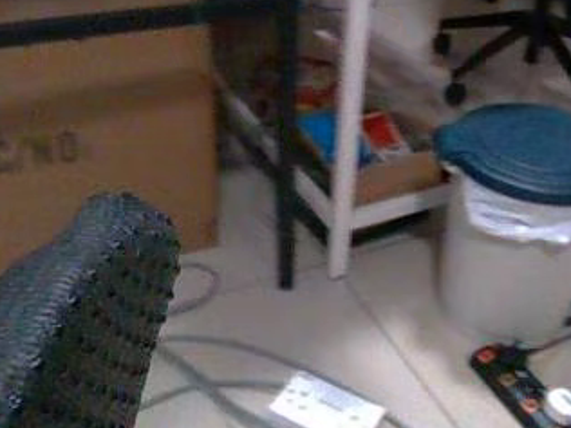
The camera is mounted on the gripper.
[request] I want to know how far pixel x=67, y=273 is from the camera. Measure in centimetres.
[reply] 7.6 cm
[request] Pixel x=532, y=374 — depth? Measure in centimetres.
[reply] 99.6 cm
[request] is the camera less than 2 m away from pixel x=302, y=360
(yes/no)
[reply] yes
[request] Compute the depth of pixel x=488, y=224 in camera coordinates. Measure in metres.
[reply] 0.953 m
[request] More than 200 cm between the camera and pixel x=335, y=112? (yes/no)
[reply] no
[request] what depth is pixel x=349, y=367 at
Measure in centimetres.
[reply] 104.1 cm
